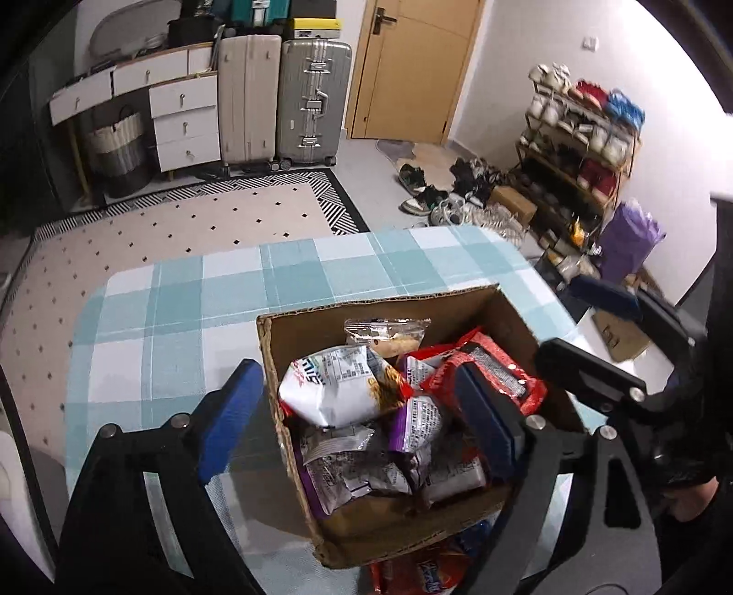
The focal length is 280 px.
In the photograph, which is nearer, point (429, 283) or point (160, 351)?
point (160, 351)

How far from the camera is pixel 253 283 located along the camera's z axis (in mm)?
387

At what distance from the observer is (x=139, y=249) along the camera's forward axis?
3.687ft

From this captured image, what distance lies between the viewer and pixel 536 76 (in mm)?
1303

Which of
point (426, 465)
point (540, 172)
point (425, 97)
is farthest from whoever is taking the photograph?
point (425, 97)

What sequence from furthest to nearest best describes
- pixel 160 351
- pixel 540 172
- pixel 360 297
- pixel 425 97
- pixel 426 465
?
pixel 425 97, pixel 540 172, pixel 360 297, pixel 160 351, pixel 426 465

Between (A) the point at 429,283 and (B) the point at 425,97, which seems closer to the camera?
(A) the point at 429,283

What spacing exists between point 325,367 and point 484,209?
1.855 m

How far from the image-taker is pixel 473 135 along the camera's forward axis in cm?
240.0

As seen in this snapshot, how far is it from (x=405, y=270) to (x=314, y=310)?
10.78 inches

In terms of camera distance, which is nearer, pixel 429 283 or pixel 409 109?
pixel 429 283

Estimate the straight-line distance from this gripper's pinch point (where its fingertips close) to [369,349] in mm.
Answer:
82

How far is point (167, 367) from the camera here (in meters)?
0.276

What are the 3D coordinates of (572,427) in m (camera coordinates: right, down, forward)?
(0.196, 0.129, 0.181)

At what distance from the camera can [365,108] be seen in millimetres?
2204

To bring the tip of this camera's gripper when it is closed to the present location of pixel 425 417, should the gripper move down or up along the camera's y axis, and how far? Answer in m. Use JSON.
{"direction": "down", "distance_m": 0.065}

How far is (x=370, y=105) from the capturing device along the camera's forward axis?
86.31 inches

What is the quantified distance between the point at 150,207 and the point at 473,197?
2165 millimetres

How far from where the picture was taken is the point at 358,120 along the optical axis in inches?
89.84

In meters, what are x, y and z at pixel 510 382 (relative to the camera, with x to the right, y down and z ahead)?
(0.118, 0.075, 0.191)

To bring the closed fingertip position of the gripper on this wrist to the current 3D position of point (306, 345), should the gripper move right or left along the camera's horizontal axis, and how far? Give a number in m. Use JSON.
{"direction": "left", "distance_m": 0.047}

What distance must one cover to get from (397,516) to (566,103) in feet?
7.481

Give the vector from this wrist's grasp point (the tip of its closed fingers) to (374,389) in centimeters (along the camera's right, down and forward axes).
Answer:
(1.0, 3.6, 5.6)

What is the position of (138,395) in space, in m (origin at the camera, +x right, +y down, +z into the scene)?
(-0.265, 0.129, 0.240)

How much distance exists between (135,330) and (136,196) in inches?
70.70

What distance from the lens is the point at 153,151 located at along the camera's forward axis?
1394 millimetres

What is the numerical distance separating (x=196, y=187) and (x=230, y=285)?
162.1 cm
